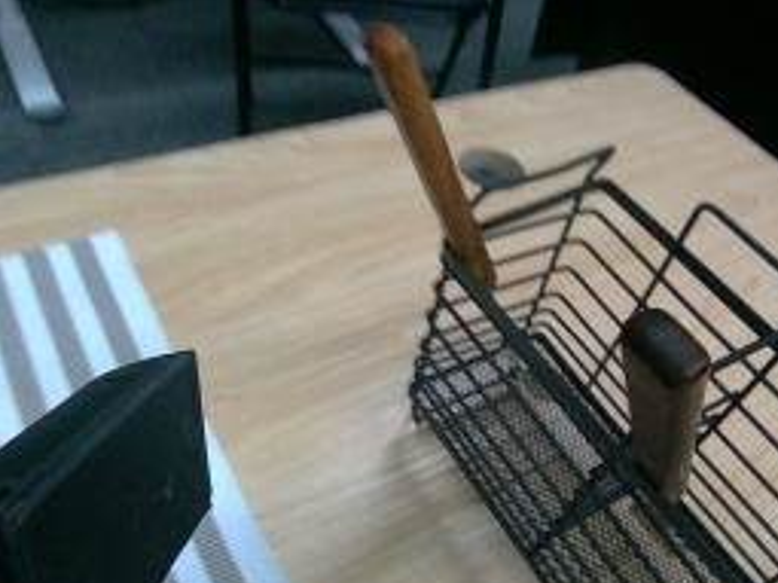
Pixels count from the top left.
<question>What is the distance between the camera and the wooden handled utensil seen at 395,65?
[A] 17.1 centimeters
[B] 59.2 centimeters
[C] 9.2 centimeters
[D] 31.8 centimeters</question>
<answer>[A]</answer>
